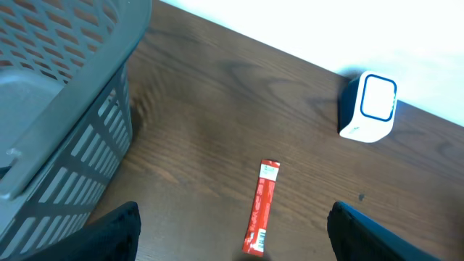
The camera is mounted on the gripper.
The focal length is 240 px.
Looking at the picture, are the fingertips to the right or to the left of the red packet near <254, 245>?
Left
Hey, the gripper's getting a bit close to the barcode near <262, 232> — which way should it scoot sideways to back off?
Left
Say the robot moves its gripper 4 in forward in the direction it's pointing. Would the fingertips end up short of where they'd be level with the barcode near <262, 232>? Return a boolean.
True
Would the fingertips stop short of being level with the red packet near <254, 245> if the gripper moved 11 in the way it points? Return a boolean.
False
